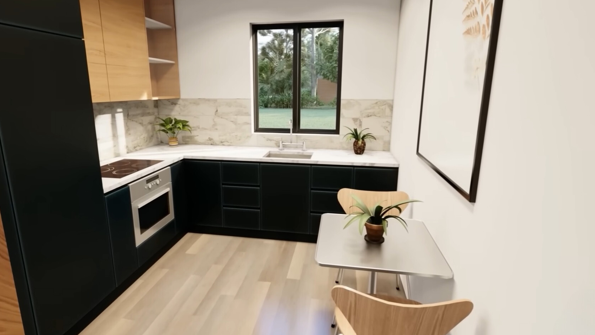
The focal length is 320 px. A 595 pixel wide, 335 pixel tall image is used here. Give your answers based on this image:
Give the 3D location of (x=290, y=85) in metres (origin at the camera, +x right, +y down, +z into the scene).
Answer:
(-0.09, -0.96, 3.69)

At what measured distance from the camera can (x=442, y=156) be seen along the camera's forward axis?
66.8 inches

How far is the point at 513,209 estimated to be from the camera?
1.02 m

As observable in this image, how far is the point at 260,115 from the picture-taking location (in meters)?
3.82

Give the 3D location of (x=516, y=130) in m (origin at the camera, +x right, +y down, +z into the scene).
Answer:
(0.67, -0.12, 1.01)

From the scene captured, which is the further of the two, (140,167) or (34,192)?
(140,167)

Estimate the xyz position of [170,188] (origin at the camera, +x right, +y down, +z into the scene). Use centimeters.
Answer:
(-122, 19, 300)

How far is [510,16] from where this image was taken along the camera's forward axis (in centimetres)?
108

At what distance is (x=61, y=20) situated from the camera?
1739 millimetres

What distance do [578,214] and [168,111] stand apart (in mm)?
3812

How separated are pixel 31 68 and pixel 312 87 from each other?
8.61 feet

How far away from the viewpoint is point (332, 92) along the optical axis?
3630mm

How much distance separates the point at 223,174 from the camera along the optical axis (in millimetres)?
3265

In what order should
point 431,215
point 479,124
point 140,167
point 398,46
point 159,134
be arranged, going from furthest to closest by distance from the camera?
point 159,134 > point 398,46 > point 140,167 > point 431,215 > point 479,124

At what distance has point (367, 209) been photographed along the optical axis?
5.62ft

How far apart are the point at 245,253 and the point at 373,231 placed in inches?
68.8

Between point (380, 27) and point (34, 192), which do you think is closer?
point (34, 192)

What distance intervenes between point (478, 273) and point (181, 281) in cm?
222

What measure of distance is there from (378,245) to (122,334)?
1745 mm

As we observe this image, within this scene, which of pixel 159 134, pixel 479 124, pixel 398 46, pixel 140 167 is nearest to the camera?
pixel 479 124

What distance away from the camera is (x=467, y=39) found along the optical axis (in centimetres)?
141

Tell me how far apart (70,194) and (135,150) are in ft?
5.31
